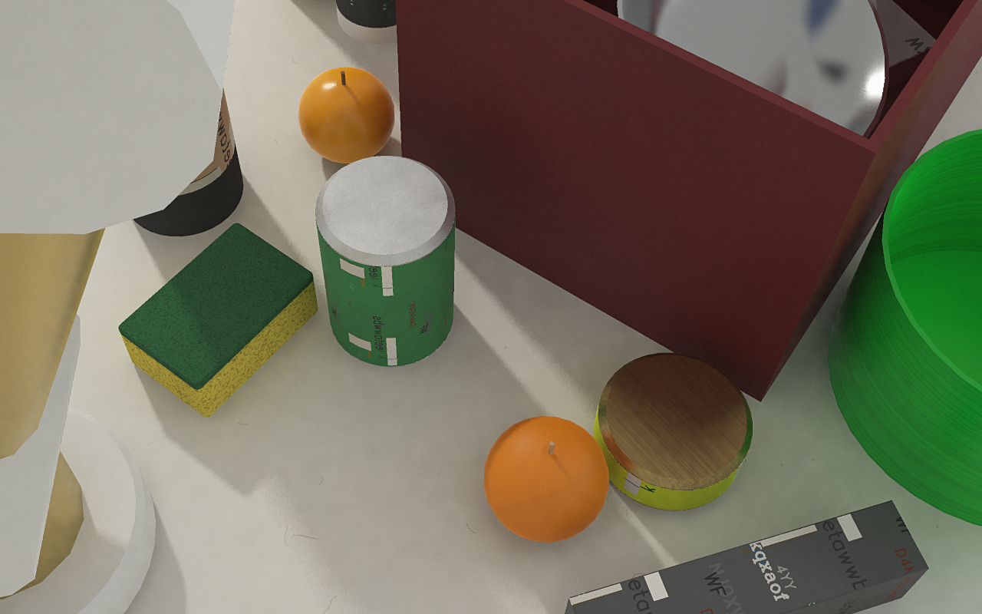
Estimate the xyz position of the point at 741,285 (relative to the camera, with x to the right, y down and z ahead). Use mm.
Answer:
(133, -11, 630)

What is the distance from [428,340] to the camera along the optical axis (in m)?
0.69

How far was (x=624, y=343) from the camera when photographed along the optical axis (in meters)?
0.71

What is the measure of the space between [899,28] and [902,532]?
1.280 ft

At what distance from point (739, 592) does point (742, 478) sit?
9.6cm

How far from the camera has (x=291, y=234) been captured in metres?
0.75

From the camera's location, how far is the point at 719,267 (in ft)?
2.07

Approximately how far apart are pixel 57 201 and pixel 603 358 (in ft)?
1.48

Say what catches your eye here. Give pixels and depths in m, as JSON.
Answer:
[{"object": "can", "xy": [673, 430], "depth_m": 0.643}]

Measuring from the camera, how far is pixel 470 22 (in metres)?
0.61

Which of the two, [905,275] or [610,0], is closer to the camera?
[905,275]

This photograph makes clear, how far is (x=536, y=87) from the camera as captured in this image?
614 millimetres

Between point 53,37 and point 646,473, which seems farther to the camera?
point 646,473

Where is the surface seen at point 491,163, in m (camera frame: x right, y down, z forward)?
(0.000, -0.083, 0.685)

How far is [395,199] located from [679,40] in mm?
213

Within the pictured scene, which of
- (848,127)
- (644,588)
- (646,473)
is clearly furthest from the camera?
(848,127)

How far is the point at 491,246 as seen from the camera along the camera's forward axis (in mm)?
749

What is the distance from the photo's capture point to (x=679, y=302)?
673 millimetres
